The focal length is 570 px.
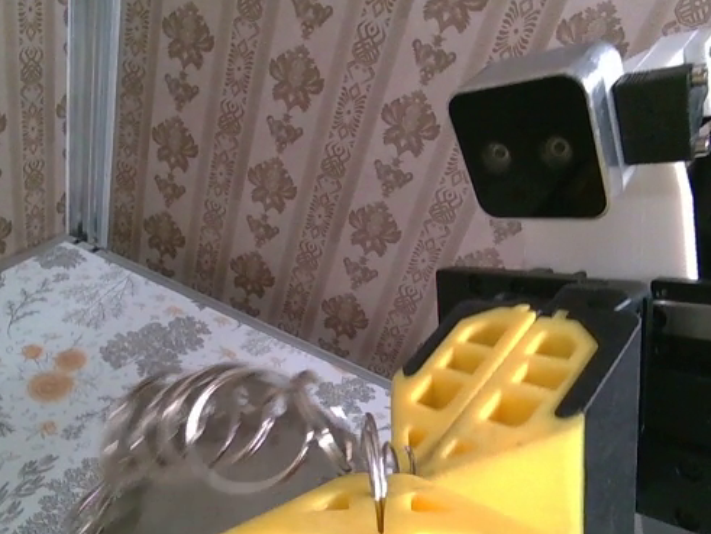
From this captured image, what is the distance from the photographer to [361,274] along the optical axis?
2.391ft

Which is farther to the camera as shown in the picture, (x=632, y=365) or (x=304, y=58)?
(x=304, y=58)

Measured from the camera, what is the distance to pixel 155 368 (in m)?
0.617

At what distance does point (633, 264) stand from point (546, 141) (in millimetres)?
47

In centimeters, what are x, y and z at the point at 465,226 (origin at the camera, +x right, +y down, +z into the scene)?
(12.8, -4.7, 65.6)

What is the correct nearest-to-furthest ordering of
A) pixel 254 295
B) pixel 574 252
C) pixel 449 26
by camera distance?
pixel 574 252
pixel 449 26
pixel 254 295

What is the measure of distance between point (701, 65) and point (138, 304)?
0.666 meters

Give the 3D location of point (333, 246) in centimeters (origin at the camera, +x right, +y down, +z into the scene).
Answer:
(-2.7, -2.5, 72.5)

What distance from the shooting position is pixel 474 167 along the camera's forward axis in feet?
0.554

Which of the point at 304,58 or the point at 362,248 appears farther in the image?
the point at 362,248

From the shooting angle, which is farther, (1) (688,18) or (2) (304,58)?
(2) (304,58)

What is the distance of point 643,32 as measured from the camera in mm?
525

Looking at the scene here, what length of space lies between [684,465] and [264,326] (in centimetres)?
65.2

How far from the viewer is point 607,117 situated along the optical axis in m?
0.142

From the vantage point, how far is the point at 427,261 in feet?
2.263

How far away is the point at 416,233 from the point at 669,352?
53.1cm

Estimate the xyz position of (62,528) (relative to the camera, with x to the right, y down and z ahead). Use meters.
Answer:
(-0.233, 0.209, 0.442)

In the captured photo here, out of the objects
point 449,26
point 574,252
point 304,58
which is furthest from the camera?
point 304,58

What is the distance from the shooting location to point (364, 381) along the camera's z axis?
2.271 feet

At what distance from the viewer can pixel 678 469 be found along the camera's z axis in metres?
0.148

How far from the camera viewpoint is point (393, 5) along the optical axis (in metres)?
0.588

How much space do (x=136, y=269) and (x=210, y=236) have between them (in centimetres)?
10.6

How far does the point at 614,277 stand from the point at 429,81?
0.480 m
